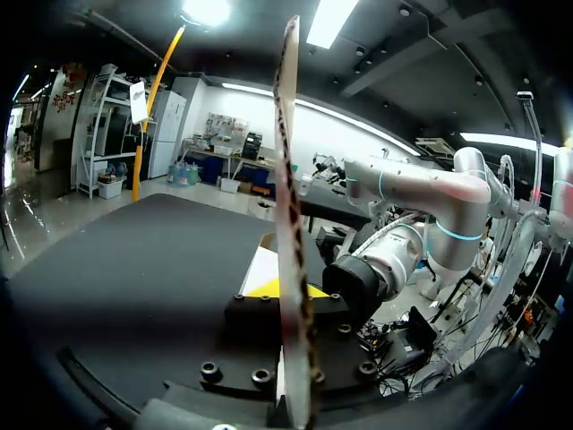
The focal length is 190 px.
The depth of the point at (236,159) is 4.3 m.
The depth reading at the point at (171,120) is 3.2 m.
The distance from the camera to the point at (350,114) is 4.2 m.
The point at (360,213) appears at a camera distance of 1.5 m.
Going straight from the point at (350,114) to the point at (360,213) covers 3.9 m.
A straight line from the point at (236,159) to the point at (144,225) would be 4.1 m long.
